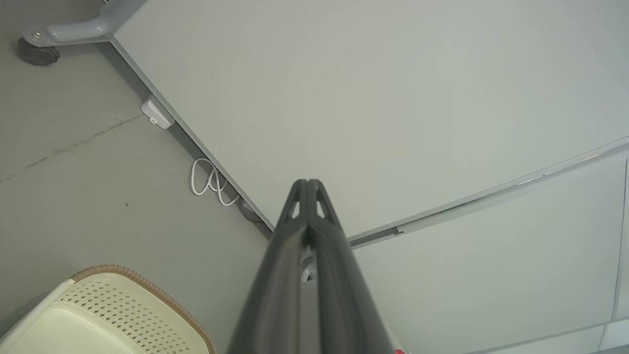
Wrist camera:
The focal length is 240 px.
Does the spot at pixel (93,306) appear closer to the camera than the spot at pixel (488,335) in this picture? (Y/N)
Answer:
Y.
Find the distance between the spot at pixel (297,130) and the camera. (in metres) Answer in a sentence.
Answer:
Measured from the camera, the spot at pixel (297,130) is 0.711 m away.
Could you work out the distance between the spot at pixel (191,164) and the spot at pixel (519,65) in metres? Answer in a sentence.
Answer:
A straight line from the spot at pixel (191,164) to the spot at pixel (519,65) would be 0.974 m long.
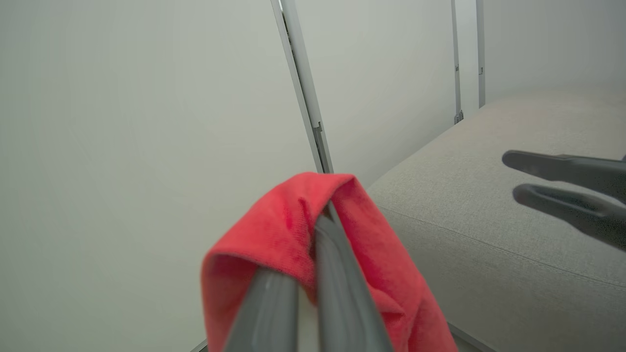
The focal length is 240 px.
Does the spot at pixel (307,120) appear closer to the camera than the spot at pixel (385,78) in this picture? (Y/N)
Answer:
Y.
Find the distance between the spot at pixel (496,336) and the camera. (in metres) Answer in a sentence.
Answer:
Measured from the camera, the spot at pixel (496,336) is 0.397 m away.
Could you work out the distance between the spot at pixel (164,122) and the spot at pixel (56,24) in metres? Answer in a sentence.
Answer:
A straight line from the spot at pixel (164,122) to the spot at pixel (56,24) would be 0.239 m long.
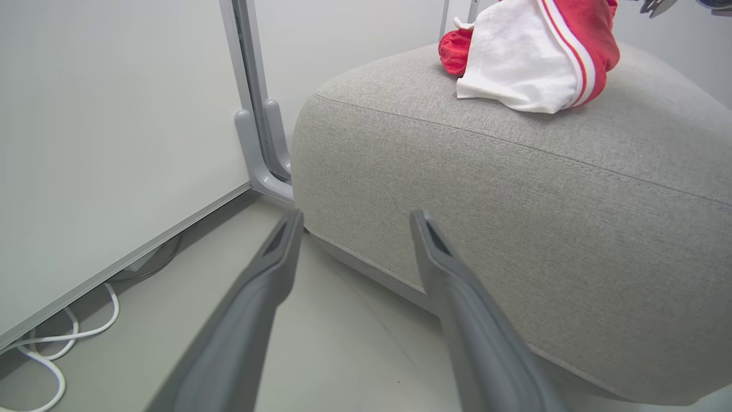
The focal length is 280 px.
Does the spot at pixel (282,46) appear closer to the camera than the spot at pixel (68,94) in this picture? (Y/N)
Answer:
N.
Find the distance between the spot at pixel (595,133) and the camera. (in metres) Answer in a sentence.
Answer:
Measured from the camera, the spot at pixel (595,133) is 0.236 m away.
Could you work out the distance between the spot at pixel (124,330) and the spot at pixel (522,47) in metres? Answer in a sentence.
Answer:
A straight line from the spot at pixel (124,330) to the spot at pixel (522,47) would be 0.674 m long.
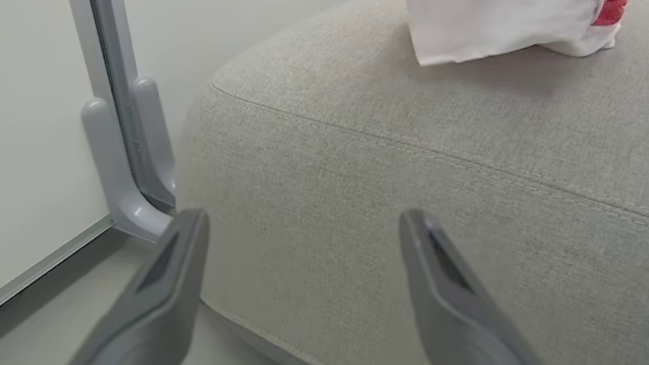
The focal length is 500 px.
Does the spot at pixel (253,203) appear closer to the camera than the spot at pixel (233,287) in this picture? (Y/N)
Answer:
Y.
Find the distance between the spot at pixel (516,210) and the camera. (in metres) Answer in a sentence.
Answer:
Measured from the camera, the spot at pixel (516,210) is 0.276 m away.
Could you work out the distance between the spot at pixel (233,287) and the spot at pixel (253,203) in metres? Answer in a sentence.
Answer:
A straight line from the spot at pixel (233,287) to the spot at pixel (253,203) would be 0.104 m long.
